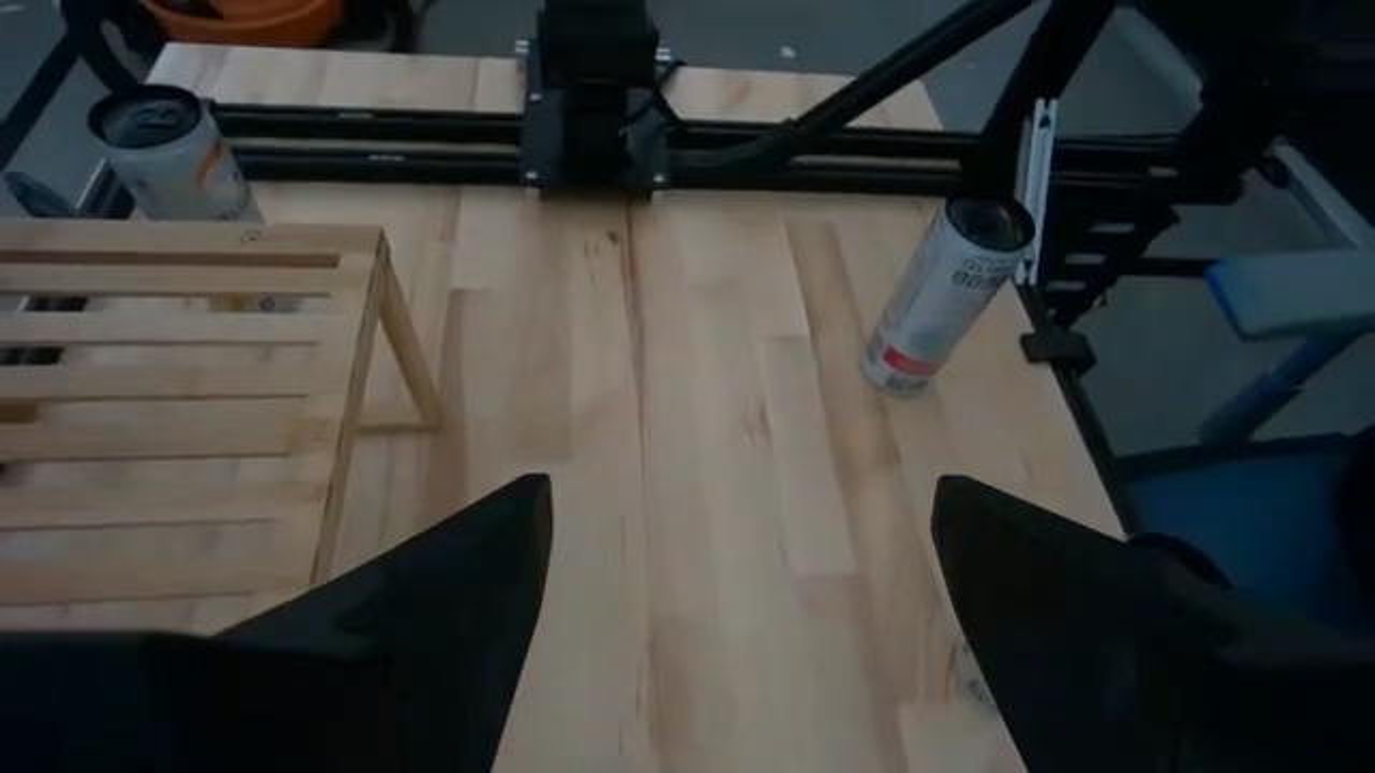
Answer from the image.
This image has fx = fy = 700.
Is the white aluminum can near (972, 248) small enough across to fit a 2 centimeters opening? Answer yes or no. no
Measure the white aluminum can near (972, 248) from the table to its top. roughly 15.5 centimeters
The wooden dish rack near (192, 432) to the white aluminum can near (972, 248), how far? roughly 38.9 centimeters
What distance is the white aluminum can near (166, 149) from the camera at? roughly 37.0 centimeters
